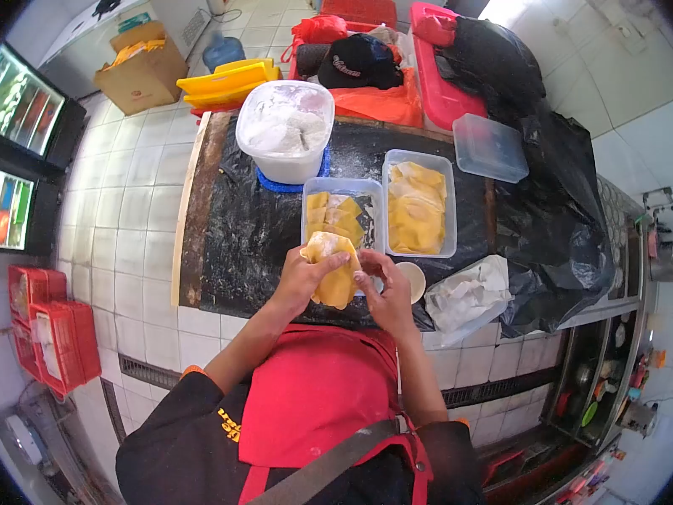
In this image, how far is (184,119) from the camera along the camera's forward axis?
1392mm

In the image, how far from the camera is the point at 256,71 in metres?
0.62

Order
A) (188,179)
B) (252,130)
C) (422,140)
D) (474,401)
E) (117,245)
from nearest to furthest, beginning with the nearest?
(252,130), (188,179), (422,140), (117,245), (474,401)

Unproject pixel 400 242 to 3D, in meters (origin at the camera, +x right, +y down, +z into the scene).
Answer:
(0.137, -0.022, 0.545)

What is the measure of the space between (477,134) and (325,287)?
55.0 centimetres

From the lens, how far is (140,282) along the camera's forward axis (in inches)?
50.78

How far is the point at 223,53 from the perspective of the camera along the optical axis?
109.5 centimetres

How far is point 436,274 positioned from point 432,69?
0.63m

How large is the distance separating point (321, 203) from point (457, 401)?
66.10 inches

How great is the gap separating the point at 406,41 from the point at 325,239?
0.98 metres

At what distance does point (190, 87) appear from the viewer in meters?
0.60

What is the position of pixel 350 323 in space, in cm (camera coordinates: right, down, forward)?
(2.9, 15.6, 55.2)

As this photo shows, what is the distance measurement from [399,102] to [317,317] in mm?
654

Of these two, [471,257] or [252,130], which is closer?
[252,130]

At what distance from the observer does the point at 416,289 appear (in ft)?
1.78

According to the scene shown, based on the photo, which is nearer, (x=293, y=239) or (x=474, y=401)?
(x=293, y=239)

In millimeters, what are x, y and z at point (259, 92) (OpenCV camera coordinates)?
(-144, -296, 399)

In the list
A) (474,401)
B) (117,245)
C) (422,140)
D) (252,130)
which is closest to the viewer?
(252,130)

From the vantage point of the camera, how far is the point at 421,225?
52.7 centimetres

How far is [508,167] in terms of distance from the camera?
56.9 cm

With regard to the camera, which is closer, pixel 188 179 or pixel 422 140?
pixel 188 179

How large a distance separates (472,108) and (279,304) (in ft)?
2.49

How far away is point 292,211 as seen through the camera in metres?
0.57
